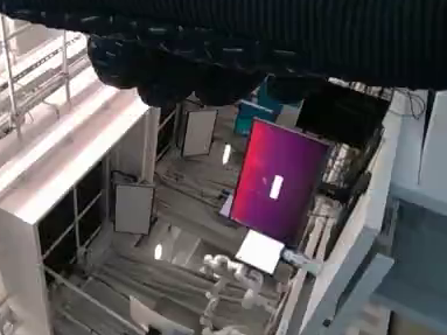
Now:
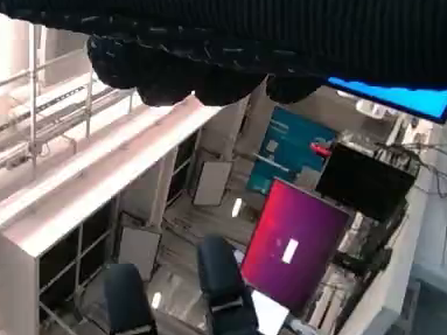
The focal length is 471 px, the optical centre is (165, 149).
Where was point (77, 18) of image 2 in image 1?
on the gripper
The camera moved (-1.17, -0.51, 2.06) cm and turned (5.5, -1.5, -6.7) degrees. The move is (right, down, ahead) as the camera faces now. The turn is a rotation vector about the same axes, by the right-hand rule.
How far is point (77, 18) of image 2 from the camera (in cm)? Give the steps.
In image 1: it moves with the camera, so can't triangulate
Estimated depth ≈ 7.6 cm
